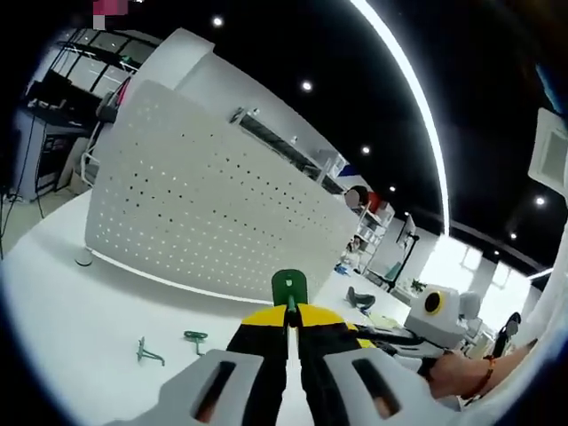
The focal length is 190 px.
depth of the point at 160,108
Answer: 23.7 cm
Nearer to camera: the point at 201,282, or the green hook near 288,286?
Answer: the green hook near 288,286
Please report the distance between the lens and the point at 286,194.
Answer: 43.5 cm
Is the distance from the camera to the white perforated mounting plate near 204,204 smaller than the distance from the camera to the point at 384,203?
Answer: yes
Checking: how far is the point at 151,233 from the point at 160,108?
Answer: 24.3 cm
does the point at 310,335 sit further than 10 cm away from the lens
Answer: no
